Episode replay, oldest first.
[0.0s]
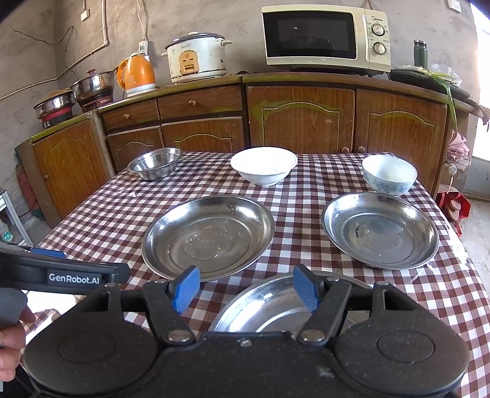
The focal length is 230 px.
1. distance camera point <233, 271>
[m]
Point <233, 271> lies at roughly 0.274 m from the camera.
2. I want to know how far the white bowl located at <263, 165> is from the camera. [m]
The white bowl located at <263, 165> has a depth from the camera of 0.557 m.
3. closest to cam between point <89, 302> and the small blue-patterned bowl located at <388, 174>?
When point <89, 302> and the small blue-patterned bowl located at <388, 174> are compared by distance to the camera, the closer is point <89, 302>.
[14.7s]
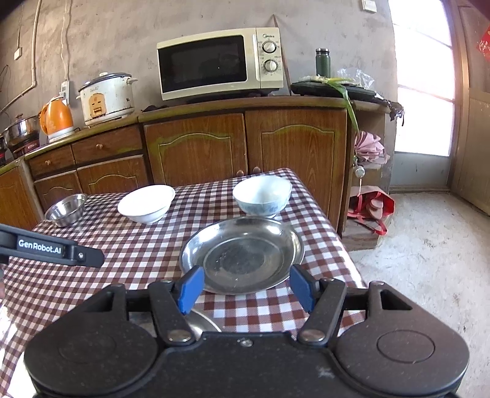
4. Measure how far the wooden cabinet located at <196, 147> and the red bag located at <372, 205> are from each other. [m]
Taking depth into account, the wooden cabinet located at <196, 147> and the red bag located at <372, 205> are 0.888 m apart.
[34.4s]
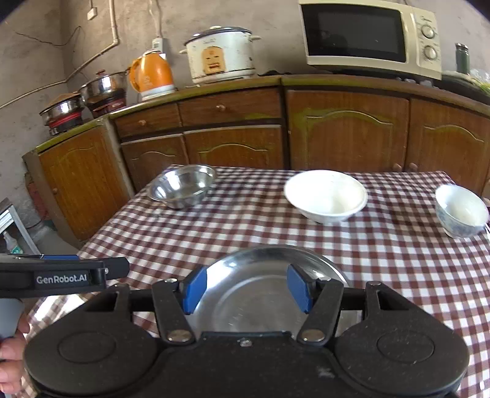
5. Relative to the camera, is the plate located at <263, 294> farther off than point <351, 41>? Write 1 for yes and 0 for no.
0
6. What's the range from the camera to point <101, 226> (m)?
Point <101, 226> appears at a camera distance of 1.035 m.
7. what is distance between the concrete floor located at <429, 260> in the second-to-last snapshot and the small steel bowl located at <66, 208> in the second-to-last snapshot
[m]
The small steel bowl located at <66, 208> in the second-to-last snapshot lies at a distance from the concrete floor located at <429, 260> in the second-to-last snapshot of about 1.583 m.
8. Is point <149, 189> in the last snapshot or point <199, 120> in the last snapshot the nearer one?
Comparing point <149, 189> in the last snapshot with point <199, 120> in the last snapshot, the nearer to the camera is point <149, 189> in the last snapshot.
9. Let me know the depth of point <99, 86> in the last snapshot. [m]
Looking through the camera, point <99, 86> in the last snapshot is about 0.857 m away.
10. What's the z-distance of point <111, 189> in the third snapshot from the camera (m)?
Along the camera's viewing axis, point <111, 189> in the third snapshot is 0.978 m out.
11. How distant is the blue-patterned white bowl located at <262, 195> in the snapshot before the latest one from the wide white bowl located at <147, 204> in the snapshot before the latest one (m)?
Taking depth into account, the wide white bowl located at <147, 204> in the snapshot before the latest one and the blue-patterned white bowl located at <262, 195> in the snapshot before the latest one are 0.307 m apart.
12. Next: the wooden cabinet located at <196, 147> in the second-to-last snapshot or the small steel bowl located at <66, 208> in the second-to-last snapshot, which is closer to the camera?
Of the wooden cabinet located at <196, 147> in the second-to-last snapshot and the small steel bowl located at <66, 208> in the second-to-last snapshot, the one in front from the camera's view is the small steel bowl.
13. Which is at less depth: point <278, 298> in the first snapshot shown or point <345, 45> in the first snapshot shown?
Checking point <278, 298> in the first snapshot shown against point <345, 45> in the first snapshot shown, the one with less depth is point <278, 298> in the first snapshot shown.
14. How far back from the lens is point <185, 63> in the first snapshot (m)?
The camera sees point <185, 63> in the first snapshot at a depth of 0.796 m.
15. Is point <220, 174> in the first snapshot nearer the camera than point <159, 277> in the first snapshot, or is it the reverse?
Weighing point <220, 174> in the first snapshot against point <159, 277> in the first snapshot for camera distance, the nearer is point <159, 277> in the first snapshot.
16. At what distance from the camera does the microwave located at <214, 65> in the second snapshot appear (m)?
Along the camera's viewing axis, the microwave located at <214, 65> in the second snapshot is 0.700 m out.
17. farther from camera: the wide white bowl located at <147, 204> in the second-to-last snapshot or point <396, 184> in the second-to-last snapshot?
Between the wide white bowl located at <147, 204> in the second-to-last snapshot and point <396, 184> in the second-to-last snapshot, the greater distance from the camera belongs to point <396, 184> in the second-to-last snapshot.
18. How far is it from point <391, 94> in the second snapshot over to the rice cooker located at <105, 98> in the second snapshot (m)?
In the real scene, point <391, 94> in the second snapshot and the rice cooker located at <105, 98> in the second snapshot are separated by 1.570 m, point to point.
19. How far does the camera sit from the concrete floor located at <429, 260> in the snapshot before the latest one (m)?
Along the camera's viewing axis, the concrete floor located at <429, 260> in the snapshot before the latest one is 0.861 m out.
